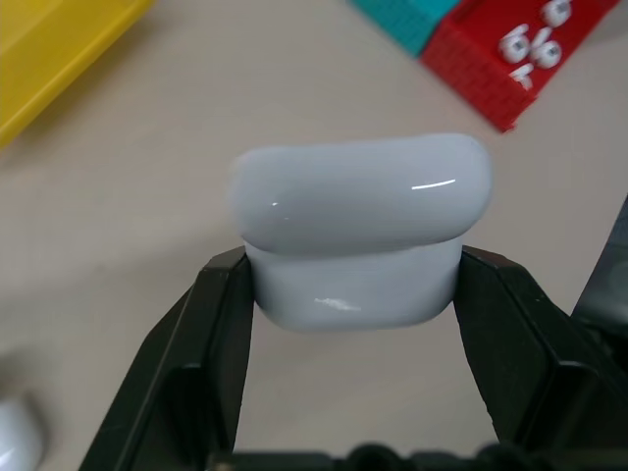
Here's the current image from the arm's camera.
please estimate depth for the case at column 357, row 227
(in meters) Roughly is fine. 0.07 m.
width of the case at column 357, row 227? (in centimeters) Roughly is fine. 5 cm.
